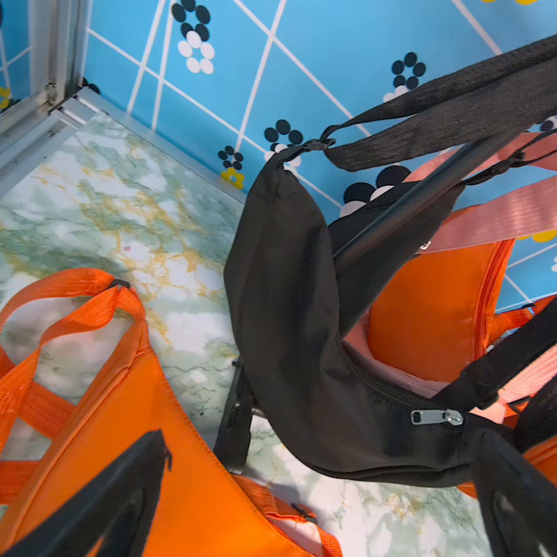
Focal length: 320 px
what's the side-to-side gap from the fingers to the orange webbing strap at (17, 398)
Give it in cm. left: 22.3 centimeters
Please report the distance between the fingertips and the bag at (343, 358). Give it in cm. 17.9 centimeters
How much farther forward along the tool axis is the orange webbing strap at (17, 398) than the fingertips? Give it in cm. 11.1 centimeters
